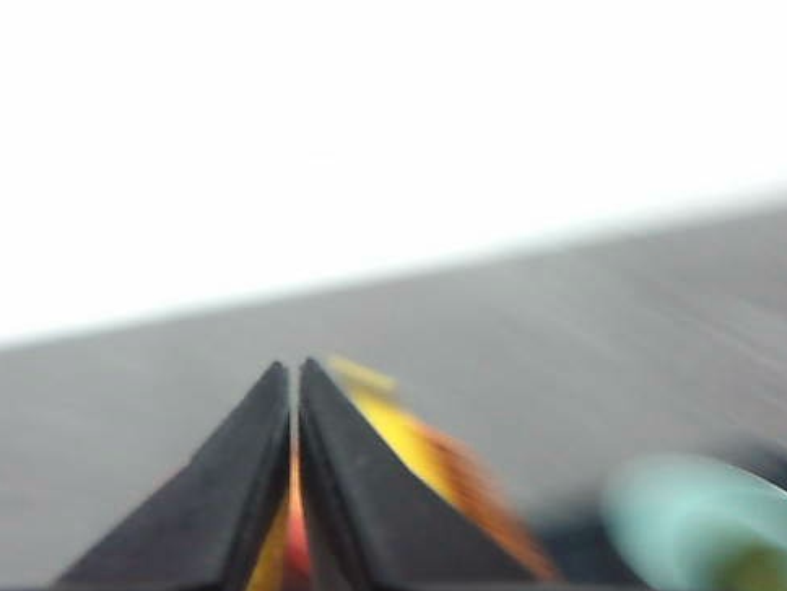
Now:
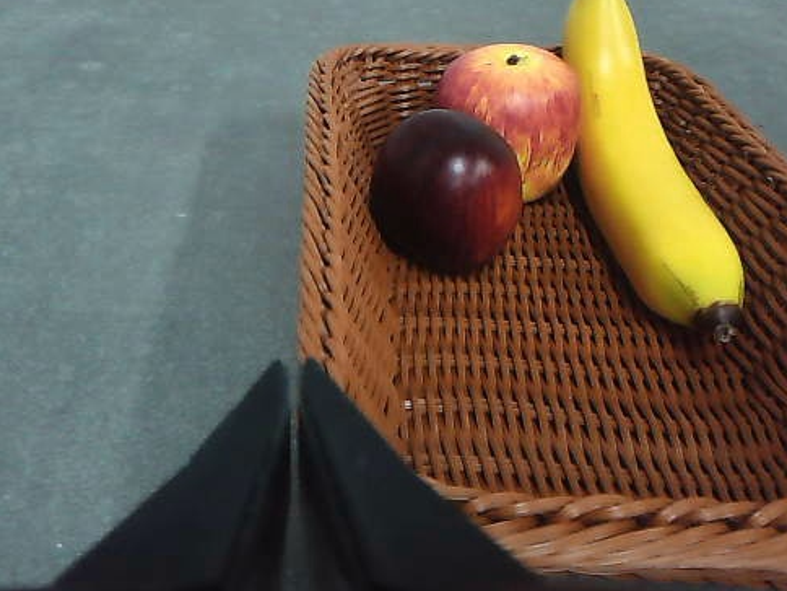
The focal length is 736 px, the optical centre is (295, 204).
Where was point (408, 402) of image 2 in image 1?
out of view
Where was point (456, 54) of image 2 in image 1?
hidden
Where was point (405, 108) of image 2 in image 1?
hidden
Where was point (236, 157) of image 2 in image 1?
hidden
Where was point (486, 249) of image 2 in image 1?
out of view
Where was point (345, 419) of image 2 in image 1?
on the gripper
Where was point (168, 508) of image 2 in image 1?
on the gripper
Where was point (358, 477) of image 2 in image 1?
on the gripper
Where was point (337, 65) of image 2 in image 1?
hidden
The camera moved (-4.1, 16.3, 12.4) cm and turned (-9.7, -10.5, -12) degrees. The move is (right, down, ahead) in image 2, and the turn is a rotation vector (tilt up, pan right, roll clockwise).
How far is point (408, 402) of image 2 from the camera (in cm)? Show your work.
Match in image 1: out of view, so can't triangulate
Depth by eye ≈ 26.1 cm
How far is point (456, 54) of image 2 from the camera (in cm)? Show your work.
Match in image 1: hidden, so can't triangulate
Depth by eye ≈ 39.8 cm
